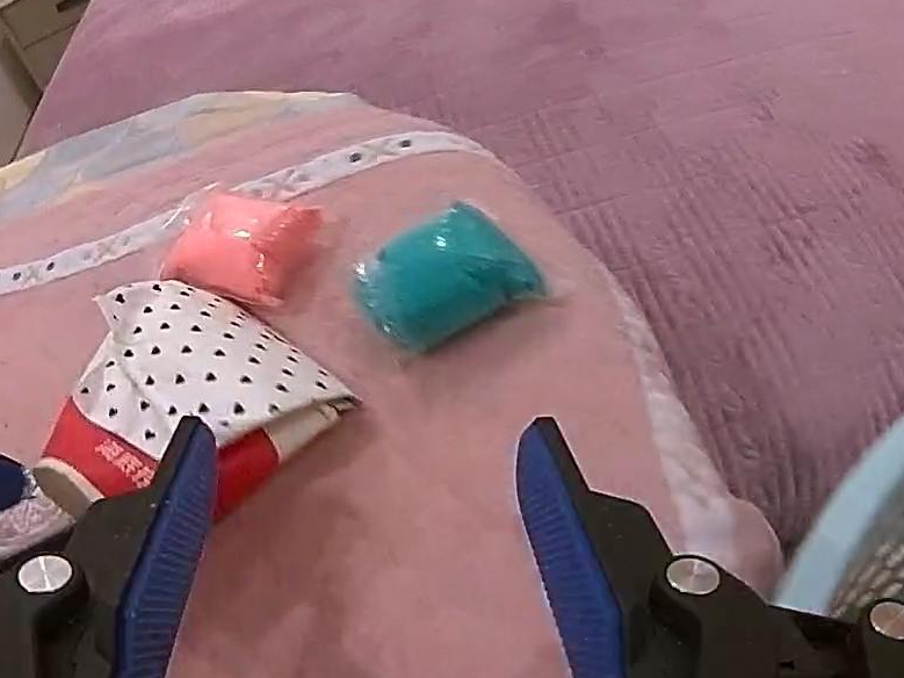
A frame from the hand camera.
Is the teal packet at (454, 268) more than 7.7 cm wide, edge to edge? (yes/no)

no

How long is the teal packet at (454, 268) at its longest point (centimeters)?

roughly 5.5 cm

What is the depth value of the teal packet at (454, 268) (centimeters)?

roughly 22.8 cm

